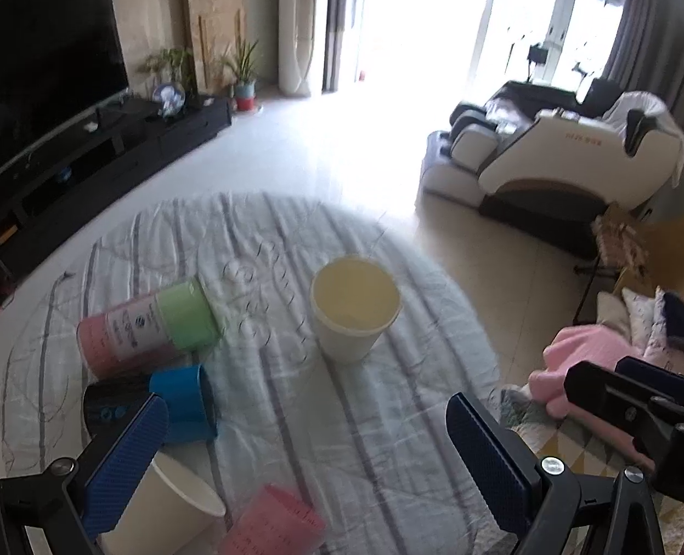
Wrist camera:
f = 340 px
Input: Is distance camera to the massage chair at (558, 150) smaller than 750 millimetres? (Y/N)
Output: N
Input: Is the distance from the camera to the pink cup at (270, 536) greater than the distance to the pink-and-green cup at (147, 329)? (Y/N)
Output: N
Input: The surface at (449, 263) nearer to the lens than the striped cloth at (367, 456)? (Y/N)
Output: N
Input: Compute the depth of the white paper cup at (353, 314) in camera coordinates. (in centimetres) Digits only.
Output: 27.9
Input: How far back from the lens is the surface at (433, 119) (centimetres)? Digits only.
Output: 238.1
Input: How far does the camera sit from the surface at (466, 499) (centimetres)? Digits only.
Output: 24.5
